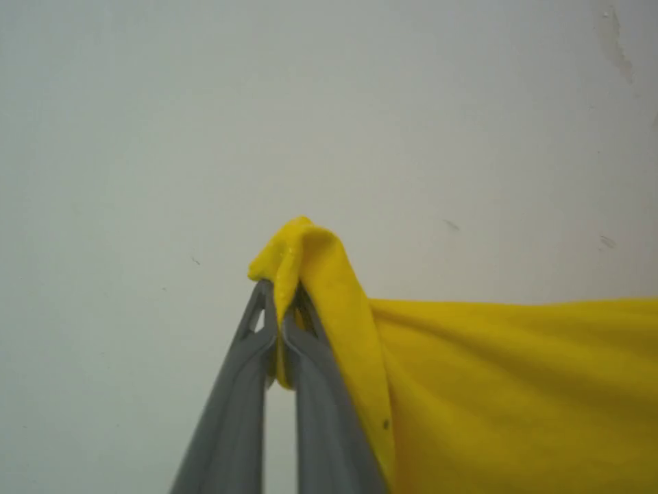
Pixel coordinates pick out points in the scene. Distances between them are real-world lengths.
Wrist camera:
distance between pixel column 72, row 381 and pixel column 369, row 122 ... 34.6 cm.
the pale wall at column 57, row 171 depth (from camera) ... 28.2 cm.
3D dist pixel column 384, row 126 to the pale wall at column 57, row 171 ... 30.4 cm.
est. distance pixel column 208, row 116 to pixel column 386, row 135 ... 15.8 cm.
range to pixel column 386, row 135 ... 29.2 cm.
